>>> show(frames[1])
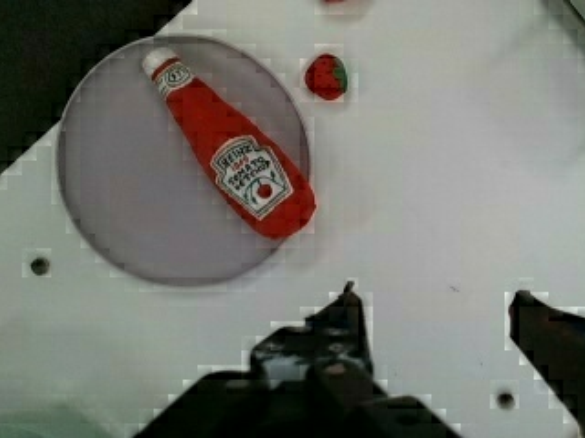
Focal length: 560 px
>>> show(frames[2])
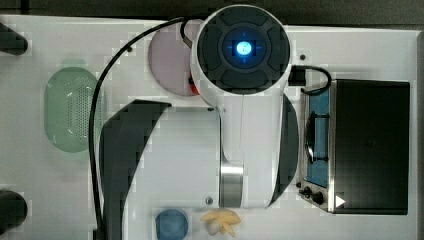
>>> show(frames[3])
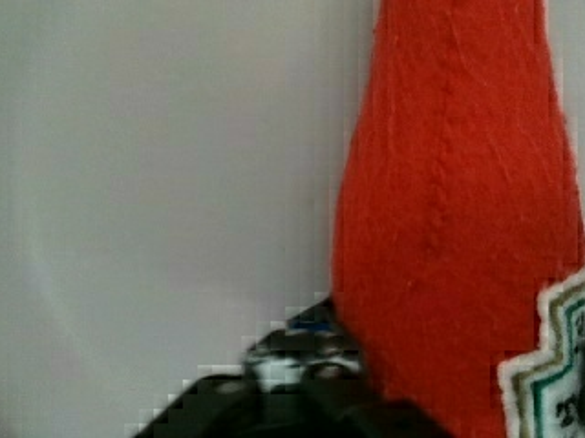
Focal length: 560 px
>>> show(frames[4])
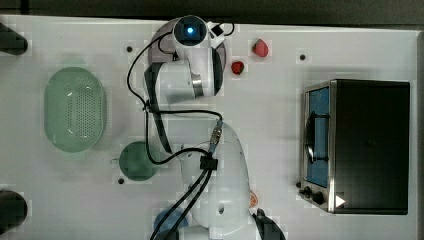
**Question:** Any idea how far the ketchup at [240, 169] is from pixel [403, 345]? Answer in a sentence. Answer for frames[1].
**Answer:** The Euclidean distance from the ketchup at [240, 169] to pixel [403, 345] measures 23.7 cm.

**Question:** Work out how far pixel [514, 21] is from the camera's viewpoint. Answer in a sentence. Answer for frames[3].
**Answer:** The estimated depth of pixel [514, 21] from the camera is 13.9 cm.

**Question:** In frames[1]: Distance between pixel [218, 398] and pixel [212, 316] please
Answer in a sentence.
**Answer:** The real-world distance between pixel [218, 398] and pixel [212, 316] is approximately 45.9 cm.

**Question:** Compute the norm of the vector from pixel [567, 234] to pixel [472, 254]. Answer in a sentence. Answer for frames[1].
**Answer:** Pixel [567, 234] and pixel [472, 254] are 9.7 cm apart.

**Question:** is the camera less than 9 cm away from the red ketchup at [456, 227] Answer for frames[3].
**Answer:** nope

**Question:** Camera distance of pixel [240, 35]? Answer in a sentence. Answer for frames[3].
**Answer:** The range from the camera to pixel [240, 35] is 16.6 cm.

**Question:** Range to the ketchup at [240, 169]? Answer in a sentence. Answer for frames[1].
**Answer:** In camera coordinates, the ketchup at [240, 169] has a depth of 48.8 cm.

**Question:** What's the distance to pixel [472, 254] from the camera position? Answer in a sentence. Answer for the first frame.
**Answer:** The distance from the camera to pixel [472, 254] is 54.8 cm.

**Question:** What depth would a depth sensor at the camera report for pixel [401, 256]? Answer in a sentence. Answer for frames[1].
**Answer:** The photo places pixel [401, 256] at a depth of 54.7 cm.

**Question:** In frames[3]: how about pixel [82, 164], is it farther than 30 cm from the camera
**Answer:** nope

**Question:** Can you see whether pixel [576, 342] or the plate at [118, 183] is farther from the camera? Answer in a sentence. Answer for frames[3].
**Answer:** Of the pair pixel [576, 342] and the plate at [118, 183], the one farther out is the plate at [118, 183].

